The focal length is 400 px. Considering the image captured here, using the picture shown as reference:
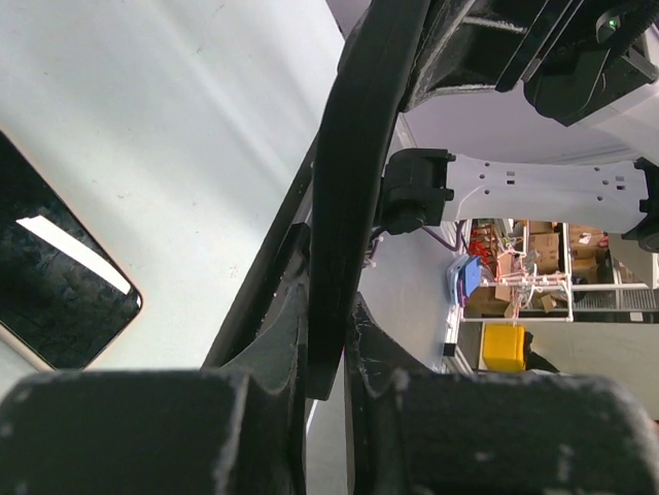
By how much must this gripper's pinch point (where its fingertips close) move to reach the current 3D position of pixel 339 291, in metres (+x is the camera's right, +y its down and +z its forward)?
(0.003, -0.008, -0.050)

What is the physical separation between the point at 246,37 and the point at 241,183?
0.517 feet

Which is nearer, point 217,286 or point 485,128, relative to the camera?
point 217,286

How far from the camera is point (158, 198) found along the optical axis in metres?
0.317

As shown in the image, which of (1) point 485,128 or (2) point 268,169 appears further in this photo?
(1) point 485,128

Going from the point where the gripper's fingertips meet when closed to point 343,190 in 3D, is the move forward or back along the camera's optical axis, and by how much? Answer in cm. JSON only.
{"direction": "back", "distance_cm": 6.7}

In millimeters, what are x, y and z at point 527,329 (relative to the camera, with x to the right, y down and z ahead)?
(1980, 801, 4070)

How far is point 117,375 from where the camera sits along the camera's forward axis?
0.034 meters

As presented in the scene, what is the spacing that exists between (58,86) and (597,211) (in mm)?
474

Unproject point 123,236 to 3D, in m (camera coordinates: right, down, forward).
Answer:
(-0.152, -0.010, 0.290)

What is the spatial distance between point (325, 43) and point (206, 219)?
1.105 ft

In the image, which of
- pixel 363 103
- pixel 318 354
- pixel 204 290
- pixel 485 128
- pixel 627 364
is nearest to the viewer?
pixel 363 103

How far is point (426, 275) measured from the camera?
31.31 inches

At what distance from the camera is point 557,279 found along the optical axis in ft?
11.781

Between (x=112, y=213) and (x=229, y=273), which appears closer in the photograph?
(x=112, y=213)

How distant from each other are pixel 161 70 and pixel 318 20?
0.293 metres

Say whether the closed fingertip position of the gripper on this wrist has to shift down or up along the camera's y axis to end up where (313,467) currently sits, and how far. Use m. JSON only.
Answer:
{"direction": "down", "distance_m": 0.232}

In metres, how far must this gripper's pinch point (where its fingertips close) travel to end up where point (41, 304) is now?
0.190

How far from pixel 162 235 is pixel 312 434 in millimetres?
289

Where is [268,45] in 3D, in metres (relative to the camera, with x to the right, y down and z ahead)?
(-0.072, -0.228, 0.446)

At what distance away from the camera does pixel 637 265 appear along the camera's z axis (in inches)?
36.60

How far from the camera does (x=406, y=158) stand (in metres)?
0.450

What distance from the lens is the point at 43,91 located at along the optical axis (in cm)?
25.4

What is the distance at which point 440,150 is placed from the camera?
446mm

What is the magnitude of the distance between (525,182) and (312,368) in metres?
0.383

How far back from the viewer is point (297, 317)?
11.2 centimetres

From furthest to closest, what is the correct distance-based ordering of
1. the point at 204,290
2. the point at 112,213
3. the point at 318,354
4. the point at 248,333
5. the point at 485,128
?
the point at 485,128, the point at 248,333, the point at 204,290, the point at 112,213, the point at 318,354
